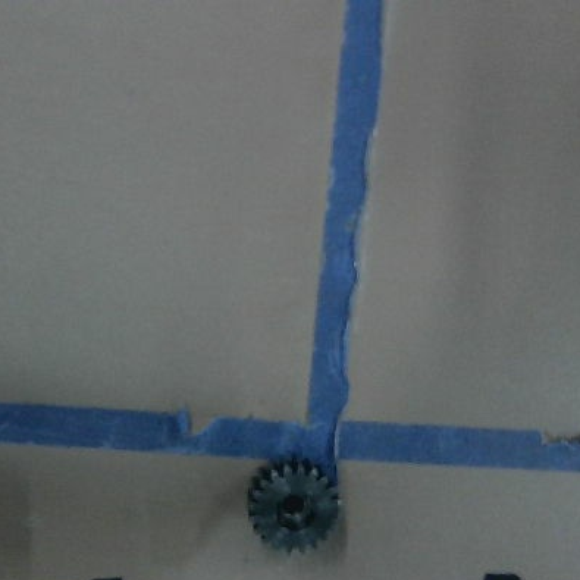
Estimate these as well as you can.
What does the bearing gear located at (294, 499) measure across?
22 mm

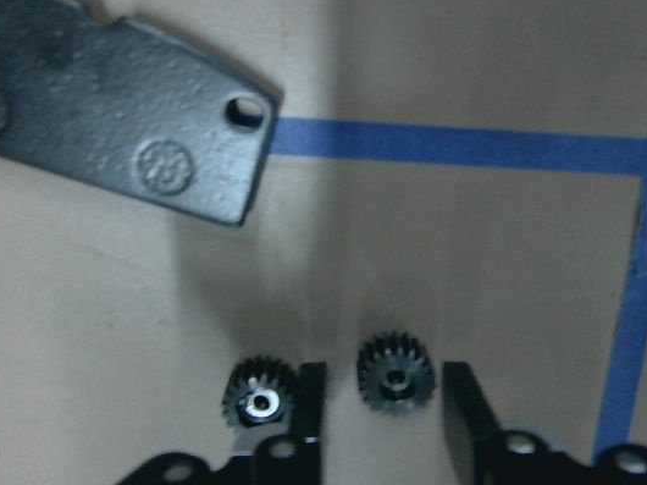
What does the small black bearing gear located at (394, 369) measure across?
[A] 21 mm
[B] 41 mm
[A]

